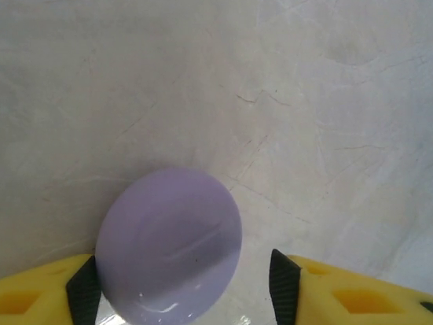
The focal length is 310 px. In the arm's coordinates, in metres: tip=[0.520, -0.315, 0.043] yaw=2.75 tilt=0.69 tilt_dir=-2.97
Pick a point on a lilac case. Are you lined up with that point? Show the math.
Lilac case: pixel (169, 248)
Where the gripper would land if lowered vertically: (185, 271)
Gap right in the image ≈ -0.009 m
Gap up in the image ≈ 0.010 m
Image right, in the arm's axes = (cos(yaw), sin(yaw)) = (cos(2.75), sin(2.75)) = (-0.924, 0.382)
Image up, in the arm's axes = (-sin(yaw), cos(yaw)) = (-0.382, -0.924)
Move = gap right · image right + gap up · image up = -0.009 · (-0.924, 0.382) + 0.010 · (-0.382, -0.924) = (0.004, -0.013) m
Goal = tip + move = (0.520, -0.315) + (0.004, -0.013) = (0.524, -0.328) m
Length of the move = √(0.004² + (-0.013)²) = 0.014 m
Lined up (within 0.02 m)? 0.014 < 0.02, so yes
